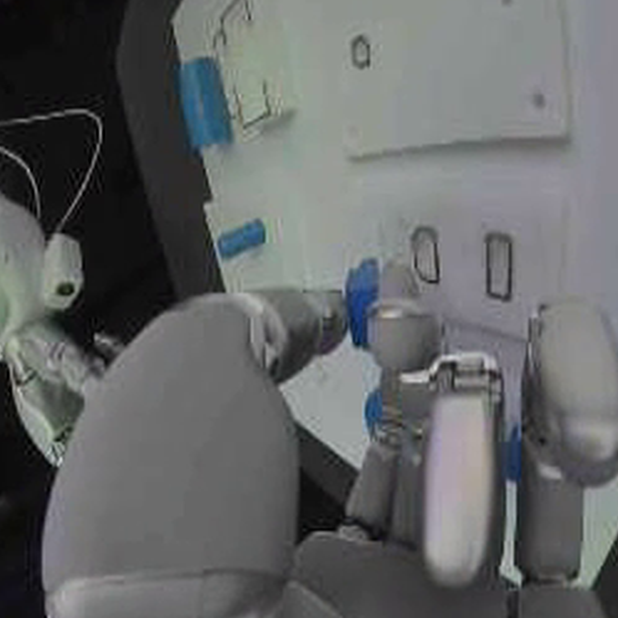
Question: Which object lies further away from the lens, the spot at pixel column 189, row 284 or the spot at pixel column 577, row 152? Use a full sentence.
Answer: Measured from the camera, the farther of the spot at pixel column 189, row 284 and the spot at pixel column 577, row 152 is the spot at pixel column 189, row 284.

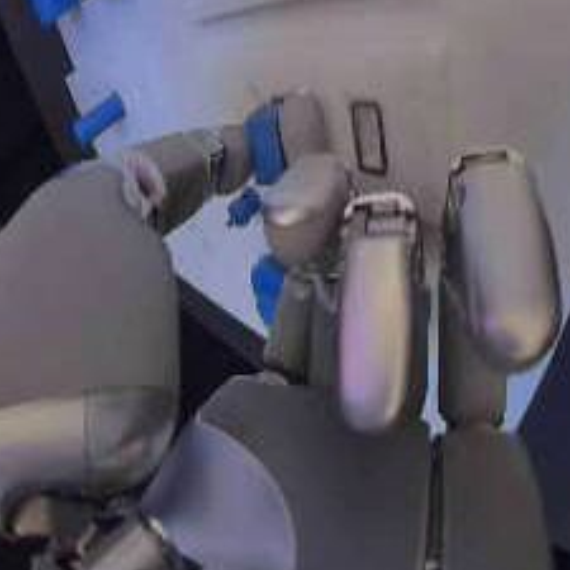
Question: Which object lies further away from the lens, the spot at pixel column 535, row 381 or the spot at pixel column 173, row 84? Use a full sentence.
Answer: Measured from the camera, the farther of the spot at pixel column 535, row 381 and the spot at pixel column 173, row 84 is the spot at pixel column 173, row 84.

